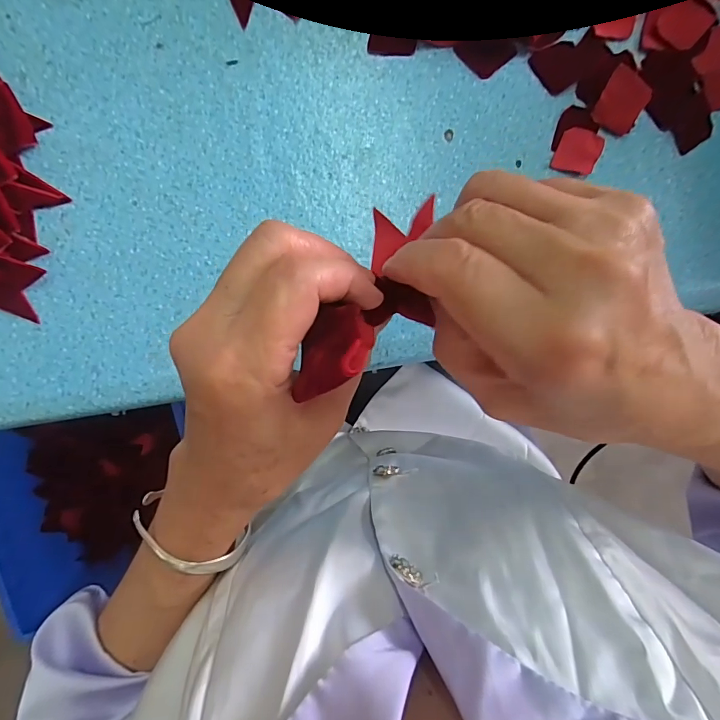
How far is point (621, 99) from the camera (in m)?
0.326
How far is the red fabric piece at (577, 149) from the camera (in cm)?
34.0
